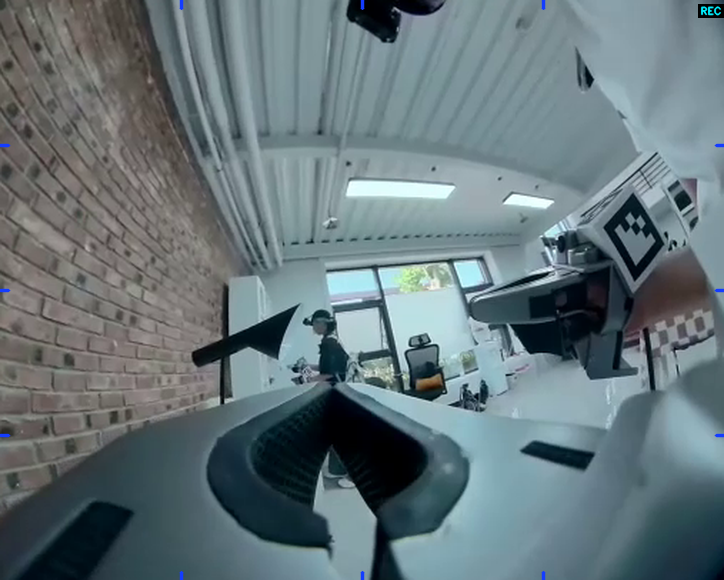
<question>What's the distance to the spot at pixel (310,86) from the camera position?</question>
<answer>120 cm</answer>
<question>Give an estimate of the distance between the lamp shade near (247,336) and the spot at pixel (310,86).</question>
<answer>179 cm</answer>
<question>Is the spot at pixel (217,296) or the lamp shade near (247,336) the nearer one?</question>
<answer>The lamp shade near (247,336)</answer>
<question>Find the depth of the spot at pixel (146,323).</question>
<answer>63 cm</answer>
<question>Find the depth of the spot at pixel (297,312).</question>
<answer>47 cm</answer>
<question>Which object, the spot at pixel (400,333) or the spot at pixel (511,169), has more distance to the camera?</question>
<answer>The spot at pixel (400,333)</answer>
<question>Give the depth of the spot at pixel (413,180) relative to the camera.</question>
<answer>197 cm</answer>
